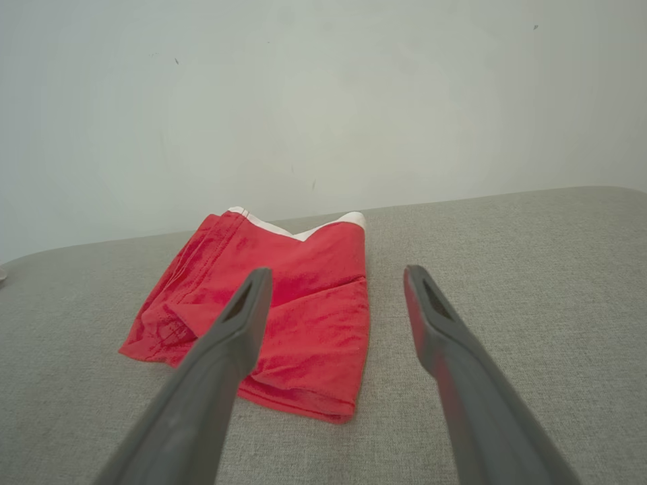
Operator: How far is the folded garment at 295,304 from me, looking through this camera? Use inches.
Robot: 9.5in
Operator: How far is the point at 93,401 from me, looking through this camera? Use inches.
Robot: 9.5in
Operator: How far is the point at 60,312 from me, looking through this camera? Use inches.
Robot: 14.1in
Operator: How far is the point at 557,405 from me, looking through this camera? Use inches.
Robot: 6.5in
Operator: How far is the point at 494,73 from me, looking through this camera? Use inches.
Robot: 20.2in
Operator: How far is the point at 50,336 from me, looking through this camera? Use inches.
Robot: 12.7in
